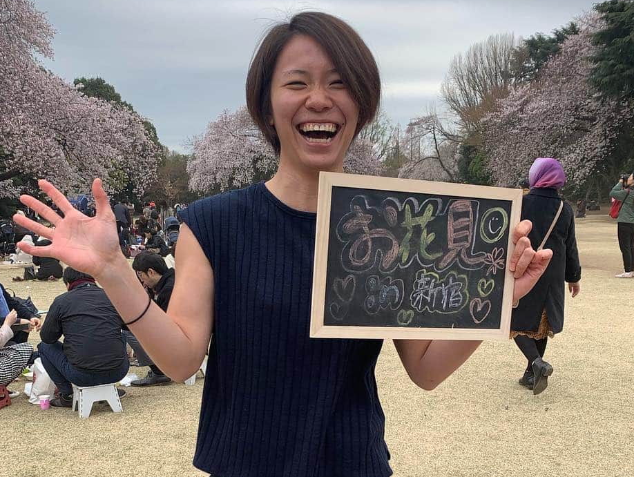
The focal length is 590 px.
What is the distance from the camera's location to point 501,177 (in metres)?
30.1

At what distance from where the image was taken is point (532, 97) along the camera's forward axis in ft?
89.7

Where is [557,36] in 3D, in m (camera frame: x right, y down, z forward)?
(15.61, -13.14, 38.15)

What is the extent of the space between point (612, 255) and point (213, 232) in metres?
17.0

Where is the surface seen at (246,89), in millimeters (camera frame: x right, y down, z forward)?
(-182, -387, 1515)

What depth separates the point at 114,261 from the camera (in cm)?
121

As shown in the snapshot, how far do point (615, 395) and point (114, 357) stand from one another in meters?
4.49

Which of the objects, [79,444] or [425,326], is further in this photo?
[79,444]

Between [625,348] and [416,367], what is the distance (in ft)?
21.1

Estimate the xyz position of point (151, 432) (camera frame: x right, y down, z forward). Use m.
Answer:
(-1.29, 1.51, 4.60)

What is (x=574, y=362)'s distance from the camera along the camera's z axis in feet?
21.2

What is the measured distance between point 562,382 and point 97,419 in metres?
4.32

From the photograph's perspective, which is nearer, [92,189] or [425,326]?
[92,189]

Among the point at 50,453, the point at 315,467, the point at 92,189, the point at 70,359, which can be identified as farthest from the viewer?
the point at 70,359

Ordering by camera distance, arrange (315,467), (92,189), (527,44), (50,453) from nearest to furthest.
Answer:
1. (92,189)
2. (315,467)
3. (50,453)
4. (527,44)

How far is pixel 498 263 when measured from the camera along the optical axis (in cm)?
142

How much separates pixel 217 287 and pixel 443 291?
54 centimetres

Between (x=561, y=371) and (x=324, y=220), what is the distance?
565 centimetres

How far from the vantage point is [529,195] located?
5125mm

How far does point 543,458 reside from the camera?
4.11 metres

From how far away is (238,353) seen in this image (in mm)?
1358

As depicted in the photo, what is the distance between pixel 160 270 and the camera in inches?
235
